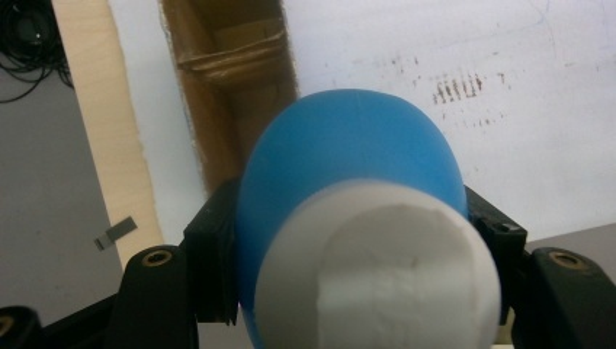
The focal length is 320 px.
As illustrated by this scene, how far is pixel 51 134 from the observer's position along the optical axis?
1113 millimetres

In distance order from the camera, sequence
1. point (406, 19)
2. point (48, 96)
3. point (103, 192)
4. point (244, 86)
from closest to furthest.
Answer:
point (244, 86), point (406, 19), point (103, 192), point (48, 96)

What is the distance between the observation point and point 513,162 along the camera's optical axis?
45.0 cm

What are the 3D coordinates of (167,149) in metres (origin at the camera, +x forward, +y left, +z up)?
(0.450, 0.202, 0.037)

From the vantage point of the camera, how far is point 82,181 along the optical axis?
1.117 meters

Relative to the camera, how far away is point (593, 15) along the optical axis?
0.440 meters

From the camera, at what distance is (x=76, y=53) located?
0.457 metres

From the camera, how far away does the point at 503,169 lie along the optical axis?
0.451 meters

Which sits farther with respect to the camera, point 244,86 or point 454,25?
point 454,25

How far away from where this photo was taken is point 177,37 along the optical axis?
292mm

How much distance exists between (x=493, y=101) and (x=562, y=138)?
0.381 feet

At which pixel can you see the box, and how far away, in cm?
[234, 80], 36.4 cm

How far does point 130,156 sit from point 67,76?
92.0 centimetres

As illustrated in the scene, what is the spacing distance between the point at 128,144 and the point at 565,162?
2.086 ft

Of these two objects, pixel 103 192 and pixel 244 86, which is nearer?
pixel 244 86

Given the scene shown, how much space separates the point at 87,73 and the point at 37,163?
3.056ft

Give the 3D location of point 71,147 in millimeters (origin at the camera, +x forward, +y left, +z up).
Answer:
(1113, 843, 97)

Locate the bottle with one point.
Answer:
(349, 166)

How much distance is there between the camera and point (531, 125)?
0.447 meters
